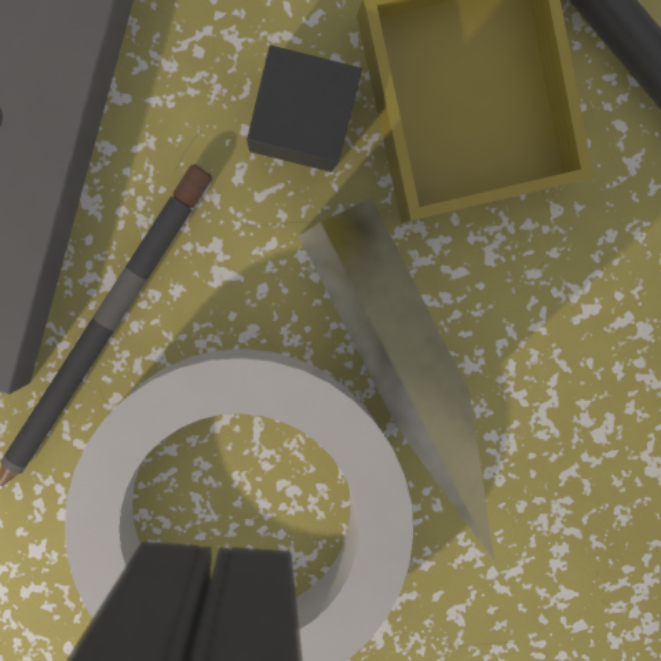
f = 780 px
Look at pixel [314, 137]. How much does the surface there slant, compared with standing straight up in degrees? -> 90
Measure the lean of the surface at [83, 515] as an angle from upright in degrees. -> 90
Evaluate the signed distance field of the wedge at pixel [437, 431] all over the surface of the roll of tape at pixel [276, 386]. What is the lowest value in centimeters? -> 0.5
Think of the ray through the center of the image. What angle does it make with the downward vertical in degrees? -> 7
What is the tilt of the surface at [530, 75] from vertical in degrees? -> 90
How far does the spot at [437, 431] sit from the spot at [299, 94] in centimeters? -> 11.7
